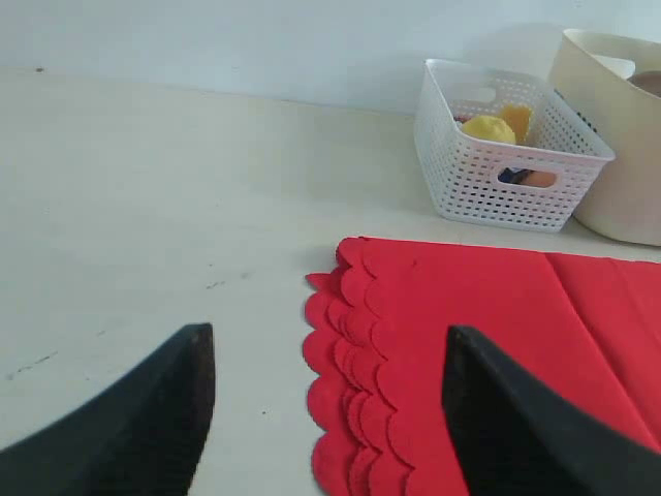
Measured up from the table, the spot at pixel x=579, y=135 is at 78 mm.
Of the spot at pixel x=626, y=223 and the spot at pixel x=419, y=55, the spot at pixel x=626, y=223 is lower.
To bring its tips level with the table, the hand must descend 171 mm.
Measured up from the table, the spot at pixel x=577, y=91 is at 105 mm.
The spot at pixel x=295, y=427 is 0 mm above the table.
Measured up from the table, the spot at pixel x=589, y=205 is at 25 mm.
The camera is 265 mm above the table.
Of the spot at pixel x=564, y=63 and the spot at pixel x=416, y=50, the spot at pixel x=416, y=50 is lower.
